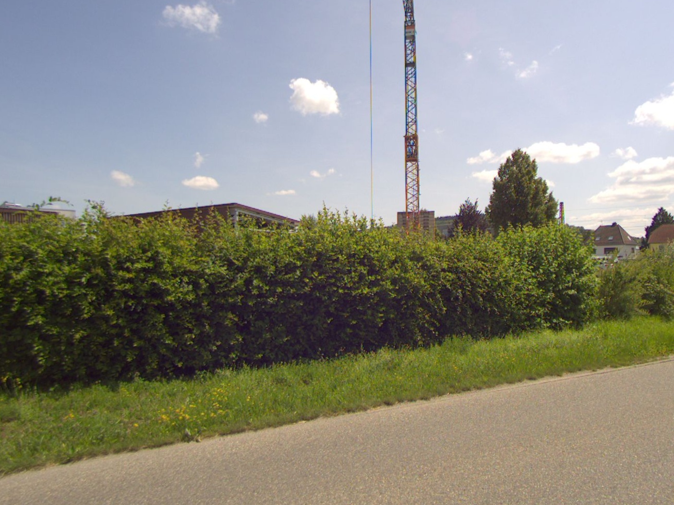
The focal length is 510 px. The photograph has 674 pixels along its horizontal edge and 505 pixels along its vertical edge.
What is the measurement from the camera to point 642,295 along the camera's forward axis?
15051mm

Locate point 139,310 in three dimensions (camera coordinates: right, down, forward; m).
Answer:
(-2.80, 0.80, 7.32)

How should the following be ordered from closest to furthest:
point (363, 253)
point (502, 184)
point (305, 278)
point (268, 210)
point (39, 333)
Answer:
point (39, 333) → point (305, 278) → point (363, 253) → point (268, 210) → point (502, 184)

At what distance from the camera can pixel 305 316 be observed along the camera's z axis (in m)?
8.42

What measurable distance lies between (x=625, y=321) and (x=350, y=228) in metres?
8.23

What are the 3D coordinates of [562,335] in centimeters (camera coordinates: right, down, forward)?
(462, 163, 1036)

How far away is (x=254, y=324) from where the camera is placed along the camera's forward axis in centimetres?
806

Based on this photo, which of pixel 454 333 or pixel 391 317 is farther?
pixel 454 333

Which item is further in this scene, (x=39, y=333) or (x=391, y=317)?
(x=391, y=317)

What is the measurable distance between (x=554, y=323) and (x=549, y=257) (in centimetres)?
165

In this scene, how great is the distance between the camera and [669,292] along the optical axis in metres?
15.6

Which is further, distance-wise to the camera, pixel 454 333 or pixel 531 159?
pixel 531 159

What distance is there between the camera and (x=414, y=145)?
51.6 meters

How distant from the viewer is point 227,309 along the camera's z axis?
8052 millimetres

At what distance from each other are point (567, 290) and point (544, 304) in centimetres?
89

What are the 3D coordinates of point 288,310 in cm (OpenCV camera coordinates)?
(-78, 90, 828)

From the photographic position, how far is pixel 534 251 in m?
11.8

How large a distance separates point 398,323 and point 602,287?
7595 millimetres

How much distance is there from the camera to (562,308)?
1223 centimetres

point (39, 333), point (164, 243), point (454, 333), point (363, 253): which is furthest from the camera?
point (454, 333)

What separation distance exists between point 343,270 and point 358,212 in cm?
122

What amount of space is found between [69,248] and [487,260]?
25.8 feet

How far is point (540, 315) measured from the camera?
12.6 meters
